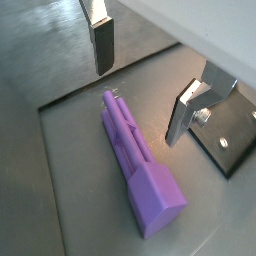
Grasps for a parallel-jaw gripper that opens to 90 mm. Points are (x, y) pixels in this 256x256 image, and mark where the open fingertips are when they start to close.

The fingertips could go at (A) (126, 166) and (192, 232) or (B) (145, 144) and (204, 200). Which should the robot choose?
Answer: A

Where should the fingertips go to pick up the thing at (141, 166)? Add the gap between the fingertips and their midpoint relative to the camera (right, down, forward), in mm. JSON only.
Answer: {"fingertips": [[137, 165], [175, 236]], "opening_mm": 70, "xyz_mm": [33, 57, 174]}

